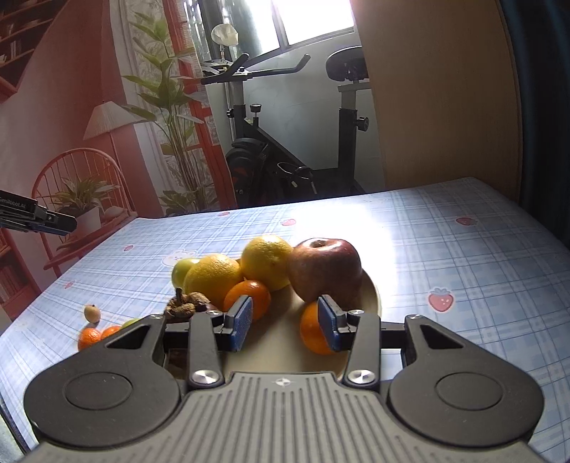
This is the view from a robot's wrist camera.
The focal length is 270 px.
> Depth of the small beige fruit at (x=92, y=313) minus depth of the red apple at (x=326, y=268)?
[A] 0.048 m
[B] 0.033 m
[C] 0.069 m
C
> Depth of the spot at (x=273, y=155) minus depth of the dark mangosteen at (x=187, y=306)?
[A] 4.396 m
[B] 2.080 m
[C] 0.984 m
C
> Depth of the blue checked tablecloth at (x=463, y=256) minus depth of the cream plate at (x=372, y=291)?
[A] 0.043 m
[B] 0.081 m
A
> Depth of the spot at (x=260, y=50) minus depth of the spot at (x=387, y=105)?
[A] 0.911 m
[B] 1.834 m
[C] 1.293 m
A
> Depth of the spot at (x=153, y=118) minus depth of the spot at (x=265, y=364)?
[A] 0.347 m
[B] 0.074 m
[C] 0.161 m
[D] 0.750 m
D
